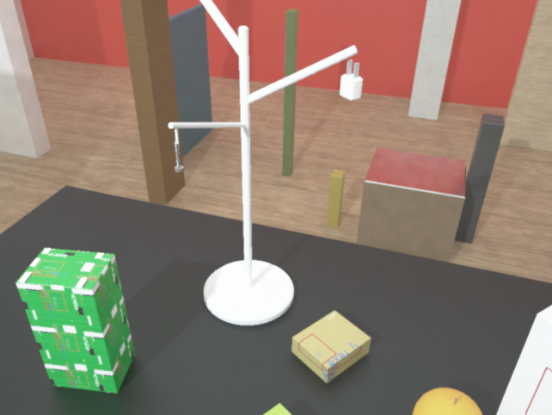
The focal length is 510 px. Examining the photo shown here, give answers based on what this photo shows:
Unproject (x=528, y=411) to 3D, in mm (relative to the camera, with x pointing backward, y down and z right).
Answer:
(-547, 220, 271)

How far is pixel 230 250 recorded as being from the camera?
90.2cm

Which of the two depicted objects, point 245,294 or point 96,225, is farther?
point 96,225

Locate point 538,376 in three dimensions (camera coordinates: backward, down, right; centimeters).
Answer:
(-52.3, 17.4, 26.9)

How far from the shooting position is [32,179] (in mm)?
2632

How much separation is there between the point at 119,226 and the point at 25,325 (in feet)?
0.89

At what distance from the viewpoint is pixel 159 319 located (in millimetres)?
757

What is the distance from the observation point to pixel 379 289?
0.82m

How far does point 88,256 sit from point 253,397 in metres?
0.27

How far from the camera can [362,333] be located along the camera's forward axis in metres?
0.70

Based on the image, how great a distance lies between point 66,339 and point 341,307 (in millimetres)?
398

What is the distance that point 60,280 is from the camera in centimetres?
56.3

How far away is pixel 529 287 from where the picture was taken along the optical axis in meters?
0.83

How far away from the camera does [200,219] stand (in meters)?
0.98

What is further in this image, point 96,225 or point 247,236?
point 96,225

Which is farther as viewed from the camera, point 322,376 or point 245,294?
point 245,294

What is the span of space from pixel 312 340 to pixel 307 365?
0.114 ft
